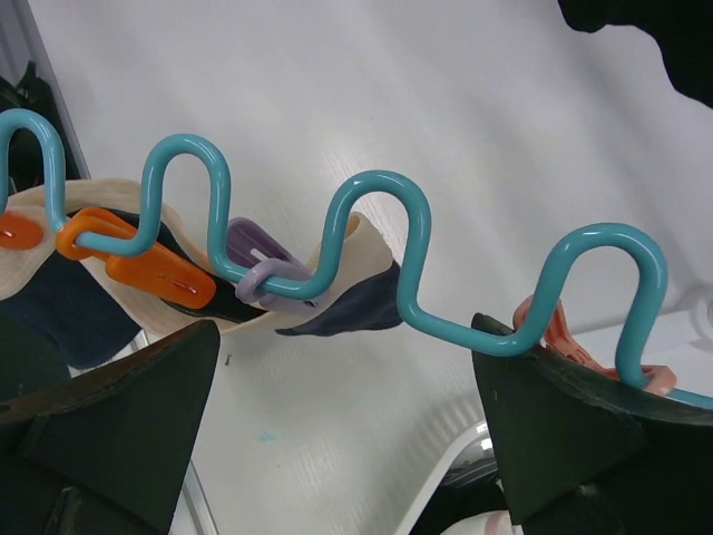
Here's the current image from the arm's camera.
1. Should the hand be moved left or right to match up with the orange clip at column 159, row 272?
From what I can see, left.
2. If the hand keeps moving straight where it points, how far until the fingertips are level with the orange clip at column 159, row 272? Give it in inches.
0.4in or so.
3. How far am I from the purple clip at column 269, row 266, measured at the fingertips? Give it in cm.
My estimate: 4.9cm.
